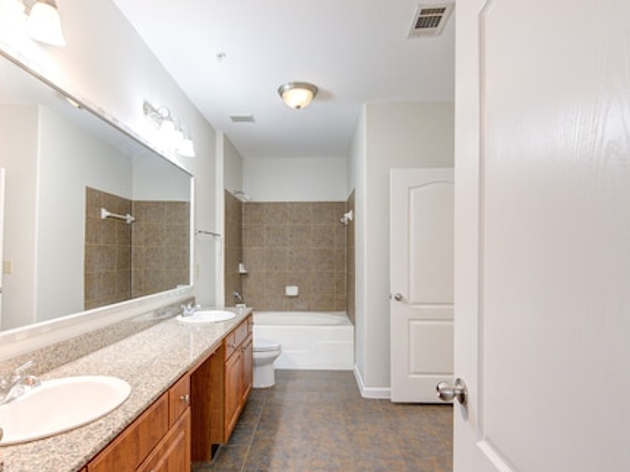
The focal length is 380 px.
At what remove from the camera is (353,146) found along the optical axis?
4199 millimetres

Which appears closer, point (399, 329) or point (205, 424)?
point (205, 424)

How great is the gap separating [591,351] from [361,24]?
2.05 meters

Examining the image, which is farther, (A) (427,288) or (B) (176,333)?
(A) (427,288)

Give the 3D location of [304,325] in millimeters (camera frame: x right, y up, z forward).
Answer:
(-136, -1073, 4430)

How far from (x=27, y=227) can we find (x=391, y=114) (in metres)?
2.77

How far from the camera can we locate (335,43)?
228cm

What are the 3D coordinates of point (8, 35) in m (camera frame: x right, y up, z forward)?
(-1.00, 0.65, 1.19)

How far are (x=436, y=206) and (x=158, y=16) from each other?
7.59 ft

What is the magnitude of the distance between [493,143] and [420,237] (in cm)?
235

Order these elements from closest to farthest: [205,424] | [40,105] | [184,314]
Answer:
[40,105] → [205,424] → [184,314]

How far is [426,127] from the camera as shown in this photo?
3.29 m

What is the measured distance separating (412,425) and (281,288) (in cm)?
258

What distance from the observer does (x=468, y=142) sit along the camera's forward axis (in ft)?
3.05

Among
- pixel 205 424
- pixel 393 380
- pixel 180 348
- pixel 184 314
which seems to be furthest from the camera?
pixel 393 380

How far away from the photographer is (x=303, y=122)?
3.62 meters

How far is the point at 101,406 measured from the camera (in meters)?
1.10

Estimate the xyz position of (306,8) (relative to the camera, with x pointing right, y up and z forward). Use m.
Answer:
(-0.05, 1.14, 1.94)

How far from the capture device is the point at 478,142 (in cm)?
87

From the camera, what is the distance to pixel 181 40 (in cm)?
218

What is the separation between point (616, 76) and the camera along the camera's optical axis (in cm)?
51

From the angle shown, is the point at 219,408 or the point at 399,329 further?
the point at 399,329

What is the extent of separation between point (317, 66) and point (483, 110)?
6.33ft
